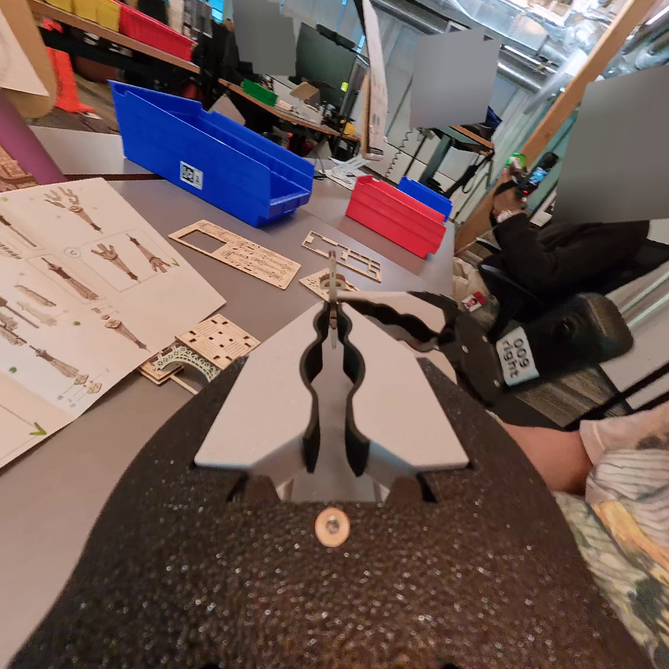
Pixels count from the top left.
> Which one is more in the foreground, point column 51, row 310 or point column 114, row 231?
point column 51, row 310
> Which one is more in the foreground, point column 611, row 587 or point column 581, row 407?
point column 611, row 587
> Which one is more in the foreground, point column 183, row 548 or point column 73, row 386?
point column 183, row 548
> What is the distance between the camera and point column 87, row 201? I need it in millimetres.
255 mm
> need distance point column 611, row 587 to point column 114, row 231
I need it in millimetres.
485 mm
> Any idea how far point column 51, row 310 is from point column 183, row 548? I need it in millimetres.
234 mm
